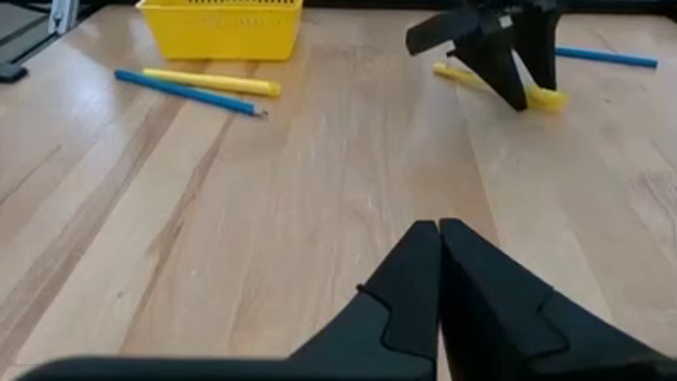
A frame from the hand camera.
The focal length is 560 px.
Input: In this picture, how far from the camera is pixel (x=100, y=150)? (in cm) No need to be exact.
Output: In camera coordinates, pixel (x=100, y=150) has a depth of 41 centimetres.
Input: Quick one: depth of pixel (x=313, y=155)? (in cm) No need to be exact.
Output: Measured from the camera, pixel (x=313, y=155) is 40 centimetres away.
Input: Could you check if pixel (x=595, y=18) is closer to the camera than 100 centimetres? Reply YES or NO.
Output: YES.
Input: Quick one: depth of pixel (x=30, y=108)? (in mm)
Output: The z-distance from the camera to pixel (x=30, y=108) is 470 millimetres.
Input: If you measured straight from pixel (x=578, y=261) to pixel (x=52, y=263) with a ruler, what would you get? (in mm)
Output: The actual distance between pixel (x=578, y=261) and pixel (x=52, y=263) is close to 289 millimetres.
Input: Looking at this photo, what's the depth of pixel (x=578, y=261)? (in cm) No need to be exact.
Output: The camera is separated from pixel (x=578, y=261) by 30 centimetres.
